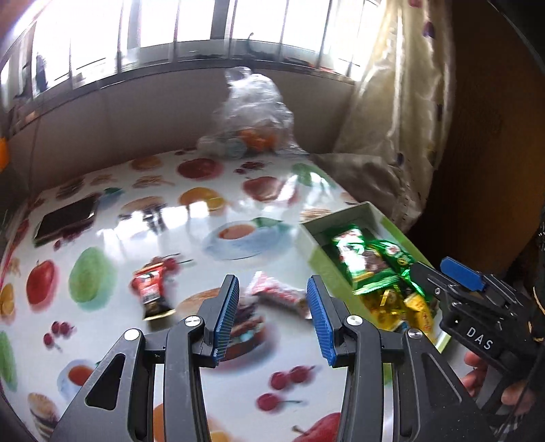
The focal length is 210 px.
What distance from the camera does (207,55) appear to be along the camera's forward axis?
376 millimetres

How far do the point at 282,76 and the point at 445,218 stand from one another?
2.630 ft

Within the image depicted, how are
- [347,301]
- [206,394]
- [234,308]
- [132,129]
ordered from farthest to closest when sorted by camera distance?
[132,129] > [347,301] > [206,394] > [234,308]

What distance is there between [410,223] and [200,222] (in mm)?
607

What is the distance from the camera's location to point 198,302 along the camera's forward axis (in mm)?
211

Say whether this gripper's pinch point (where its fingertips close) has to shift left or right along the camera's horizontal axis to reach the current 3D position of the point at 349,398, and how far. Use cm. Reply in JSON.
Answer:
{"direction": "right", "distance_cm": 2.3}

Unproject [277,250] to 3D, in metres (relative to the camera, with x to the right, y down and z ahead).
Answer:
(0.009, 0.029, 0.277)

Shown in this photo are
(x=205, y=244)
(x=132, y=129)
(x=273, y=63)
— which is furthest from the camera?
(x=273, y=63)

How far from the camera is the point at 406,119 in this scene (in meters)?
0.460

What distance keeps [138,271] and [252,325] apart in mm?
148

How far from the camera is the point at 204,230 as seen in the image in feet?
0.937

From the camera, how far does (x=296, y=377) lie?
0.166 metres

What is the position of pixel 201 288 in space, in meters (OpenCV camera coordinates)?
(-0.080, 0.068, 0.223)

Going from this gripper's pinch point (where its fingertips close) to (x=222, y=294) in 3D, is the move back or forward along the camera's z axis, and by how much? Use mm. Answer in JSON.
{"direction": "back", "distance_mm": 31}

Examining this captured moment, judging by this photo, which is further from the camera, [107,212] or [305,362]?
[107,212]

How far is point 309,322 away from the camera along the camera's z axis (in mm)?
210

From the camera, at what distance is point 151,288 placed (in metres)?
0.196

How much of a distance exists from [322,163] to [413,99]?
38.1 centimetres

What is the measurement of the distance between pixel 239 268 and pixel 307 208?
0.522ft

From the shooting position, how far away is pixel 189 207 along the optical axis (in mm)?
313

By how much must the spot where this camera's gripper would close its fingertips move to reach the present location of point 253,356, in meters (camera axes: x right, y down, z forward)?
(-0.017, 0.091, 0.047)

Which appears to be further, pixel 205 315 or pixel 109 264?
pixel 109 264

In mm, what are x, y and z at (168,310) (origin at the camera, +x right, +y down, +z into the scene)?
(-107, 86, 189)

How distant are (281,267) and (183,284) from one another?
0.398ft

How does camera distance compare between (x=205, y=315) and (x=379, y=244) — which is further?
(x=379, y=244)

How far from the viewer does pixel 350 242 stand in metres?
0.263

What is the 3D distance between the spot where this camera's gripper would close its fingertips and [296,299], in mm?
93
